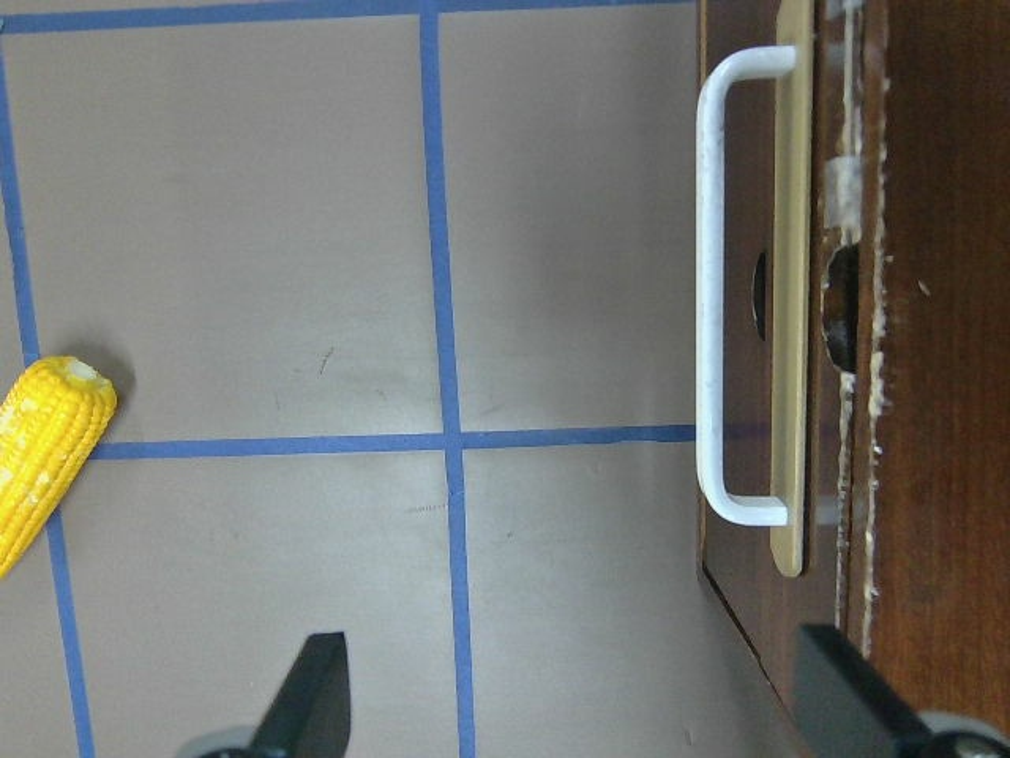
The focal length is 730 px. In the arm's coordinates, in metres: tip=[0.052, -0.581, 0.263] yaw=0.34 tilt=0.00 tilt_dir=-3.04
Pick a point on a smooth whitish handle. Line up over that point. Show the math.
Smooth whitish handle: at (759, 62)
Where the gripper would land: (536, 430)
Error right in the picture: about 0.072 m
Error up in the picture: about 0.150 m
Picture right, in the arm's axes = (cos(yaw), sin(yaw)) = (cos(0.34), sin(0.34)) = (0.943, 0.333)
Picture up, in the arm's axes = (-sin(yaw), cos(yaw)) = (-0.333, 0.943)
Move = error right * picture right + error up * picture up = 0.072 * (0.943, 0.333) + 0.150 * (-0.333, 0.943) = (0.018, 0.165) m
New position = tip + move = (0.052, -0.581) + (0.018, 0.165) = (0.070, -0.416) m
Distance to move = sqrt(0.018^2 + 0.165^2) = 0.166 m
Lined up before moving (within 0.02 m)? 0.166 >= 0.02, so no
